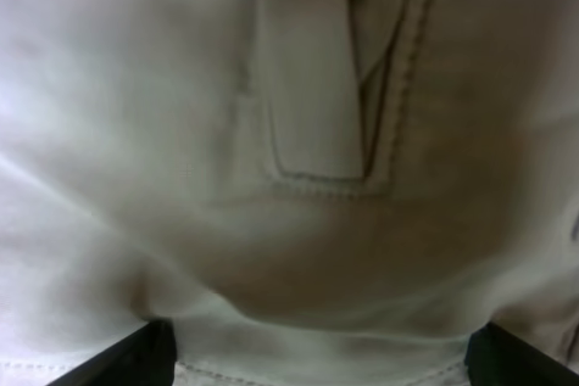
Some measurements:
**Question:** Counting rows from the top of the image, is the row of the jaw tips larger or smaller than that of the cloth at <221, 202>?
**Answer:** The row number is larger for the jaw tips.

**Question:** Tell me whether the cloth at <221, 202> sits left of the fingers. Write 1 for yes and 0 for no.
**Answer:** 1

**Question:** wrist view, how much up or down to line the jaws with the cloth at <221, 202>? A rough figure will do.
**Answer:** Just 4 cm up.

